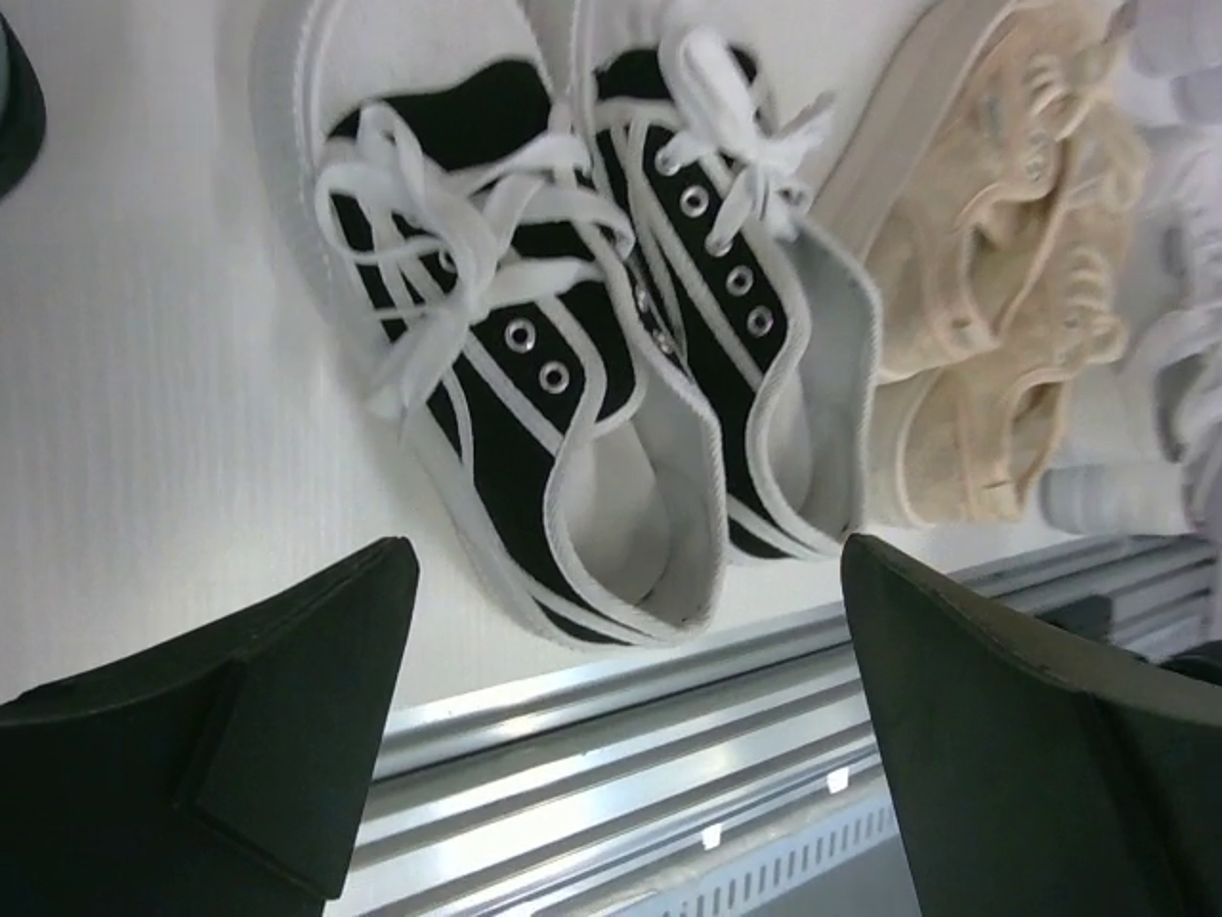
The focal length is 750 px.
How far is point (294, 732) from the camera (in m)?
0.097
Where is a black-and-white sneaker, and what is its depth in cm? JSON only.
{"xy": [455, 239], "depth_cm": 19.3}
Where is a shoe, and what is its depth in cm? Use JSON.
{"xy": [948, 211], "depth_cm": 29.9}
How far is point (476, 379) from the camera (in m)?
0.214
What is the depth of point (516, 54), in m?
0.225
